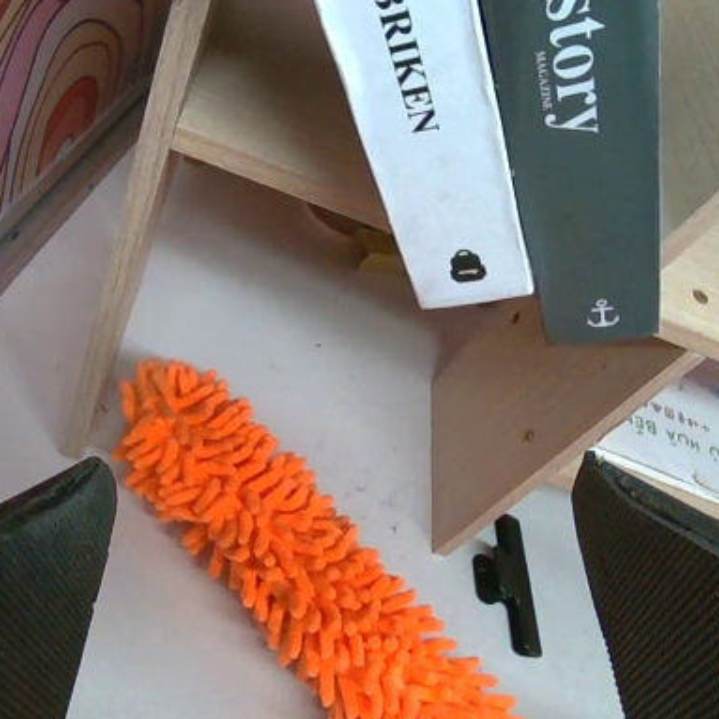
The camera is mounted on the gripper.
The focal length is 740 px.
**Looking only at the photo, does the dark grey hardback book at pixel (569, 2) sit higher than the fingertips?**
yes

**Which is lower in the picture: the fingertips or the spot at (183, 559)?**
the spot at (183, 559)

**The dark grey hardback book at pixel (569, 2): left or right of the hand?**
right

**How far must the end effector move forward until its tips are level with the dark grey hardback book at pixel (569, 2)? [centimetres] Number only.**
9.3

